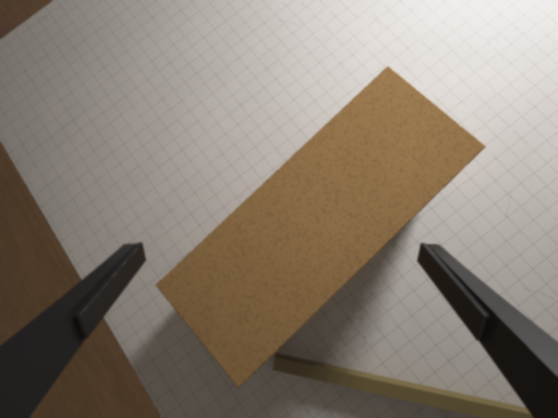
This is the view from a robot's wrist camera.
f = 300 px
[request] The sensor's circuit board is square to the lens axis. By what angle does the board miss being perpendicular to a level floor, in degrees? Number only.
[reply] 79
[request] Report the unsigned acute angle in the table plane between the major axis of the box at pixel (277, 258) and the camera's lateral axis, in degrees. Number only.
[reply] 43
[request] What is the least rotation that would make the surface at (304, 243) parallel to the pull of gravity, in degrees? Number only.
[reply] 90
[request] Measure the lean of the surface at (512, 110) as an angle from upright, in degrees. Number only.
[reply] 90
